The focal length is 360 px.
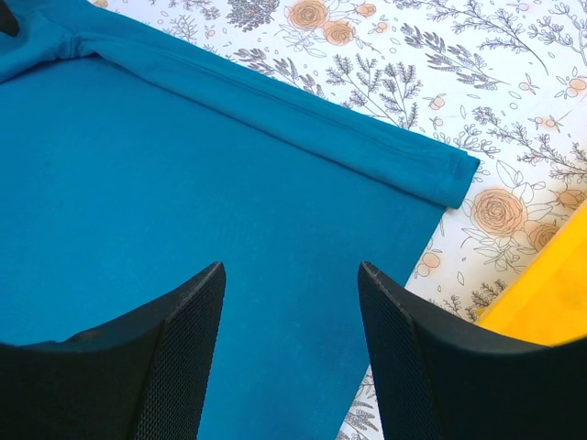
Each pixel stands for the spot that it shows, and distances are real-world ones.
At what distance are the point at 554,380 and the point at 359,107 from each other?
304 millimetres

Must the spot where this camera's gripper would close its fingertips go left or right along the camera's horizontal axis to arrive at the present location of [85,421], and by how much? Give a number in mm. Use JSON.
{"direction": "left", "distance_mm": 32}

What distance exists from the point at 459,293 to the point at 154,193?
258 mm

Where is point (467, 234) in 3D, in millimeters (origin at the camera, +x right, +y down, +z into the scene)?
(132, 8, 272)

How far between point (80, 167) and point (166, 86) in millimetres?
110

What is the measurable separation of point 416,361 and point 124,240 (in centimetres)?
28.0

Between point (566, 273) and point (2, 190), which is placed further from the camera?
point (2, 190)

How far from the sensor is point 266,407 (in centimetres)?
24.8

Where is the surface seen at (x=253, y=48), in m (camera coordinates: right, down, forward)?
(-0.040, -0.174, 0.354)

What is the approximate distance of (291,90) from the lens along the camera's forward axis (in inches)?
12.73

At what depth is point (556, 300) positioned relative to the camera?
0.812 feet

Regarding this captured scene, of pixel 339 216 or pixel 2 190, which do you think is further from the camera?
pixel 2 190

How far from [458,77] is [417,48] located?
4.8cm

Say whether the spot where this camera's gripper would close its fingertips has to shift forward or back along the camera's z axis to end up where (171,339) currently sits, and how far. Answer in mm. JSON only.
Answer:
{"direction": "back", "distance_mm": 63}

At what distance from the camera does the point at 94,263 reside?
0.976 feet

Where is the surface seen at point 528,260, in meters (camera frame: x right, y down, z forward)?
(0.172, 0.027, 0.261)

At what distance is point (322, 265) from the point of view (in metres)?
0.276

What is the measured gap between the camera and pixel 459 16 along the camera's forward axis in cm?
33.8

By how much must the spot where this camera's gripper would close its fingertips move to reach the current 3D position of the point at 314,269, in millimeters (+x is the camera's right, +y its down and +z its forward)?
(17, 15, 126)

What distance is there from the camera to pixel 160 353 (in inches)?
3.13

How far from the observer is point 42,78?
14.56 inches

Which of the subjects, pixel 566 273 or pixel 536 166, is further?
pixel 536 166

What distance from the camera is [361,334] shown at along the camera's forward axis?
256 mm

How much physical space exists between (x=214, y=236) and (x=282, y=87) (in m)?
0.148

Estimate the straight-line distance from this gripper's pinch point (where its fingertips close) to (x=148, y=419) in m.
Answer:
0.084

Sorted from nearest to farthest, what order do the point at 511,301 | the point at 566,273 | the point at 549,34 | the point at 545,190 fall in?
1. the point at 511,301
2. the point at 566,273
3. the point at 545,190
4. the point at 549,34

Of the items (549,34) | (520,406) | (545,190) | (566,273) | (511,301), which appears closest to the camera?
(520,406)
